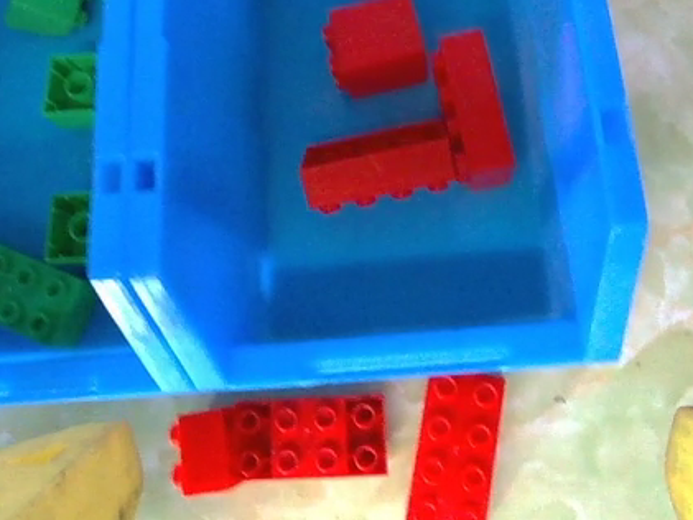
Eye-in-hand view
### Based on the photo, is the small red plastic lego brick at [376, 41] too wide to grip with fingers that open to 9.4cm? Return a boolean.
false

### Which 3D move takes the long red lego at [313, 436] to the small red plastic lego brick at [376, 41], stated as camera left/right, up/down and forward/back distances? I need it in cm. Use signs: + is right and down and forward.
[2.5, -16.7, 2.4]

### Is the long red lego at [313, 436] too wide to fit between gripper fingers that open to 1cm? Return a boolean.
true

